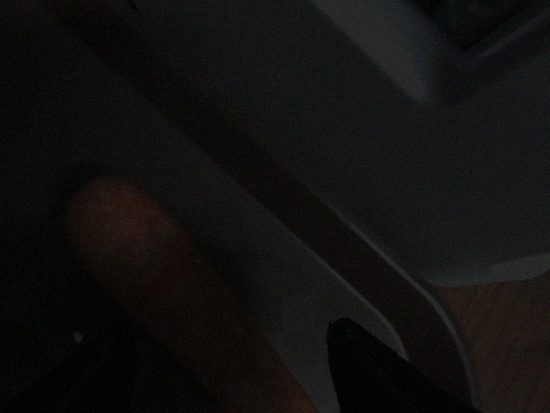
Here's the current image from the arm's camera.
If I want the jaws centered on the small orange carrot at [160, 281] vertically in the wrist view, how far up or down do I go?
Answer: 14 millimetres up.
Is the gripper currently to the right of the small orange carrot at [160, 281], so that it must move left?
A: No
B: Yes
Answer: B
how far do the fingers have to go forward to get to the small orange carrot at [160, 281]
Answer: 6 millimetres.
